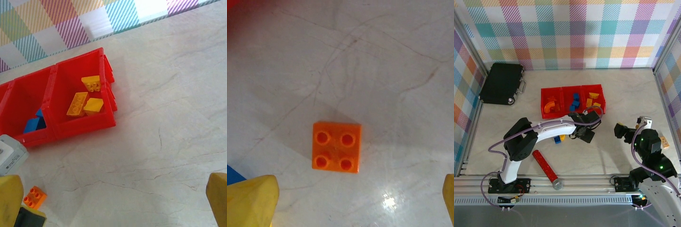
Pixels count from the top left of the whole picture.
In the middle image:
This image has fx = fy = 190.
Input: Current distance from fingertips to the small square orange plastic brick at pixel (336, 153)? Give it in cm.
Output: 3.4 cm
